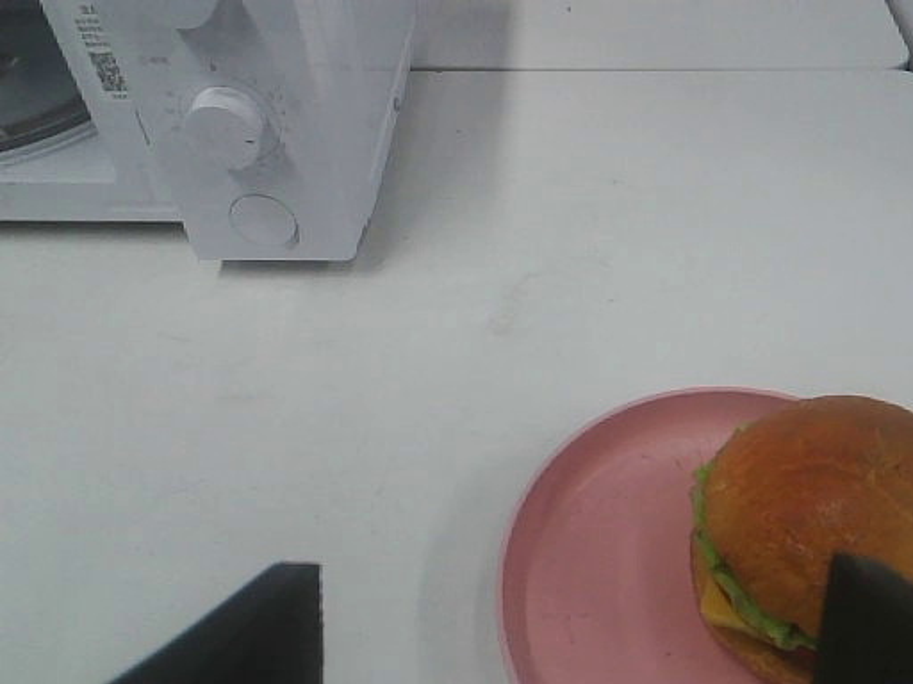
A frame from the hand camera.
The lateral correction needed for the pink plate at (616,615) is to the right.
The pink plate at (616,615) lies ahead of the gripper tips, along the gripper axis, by 0.218m.
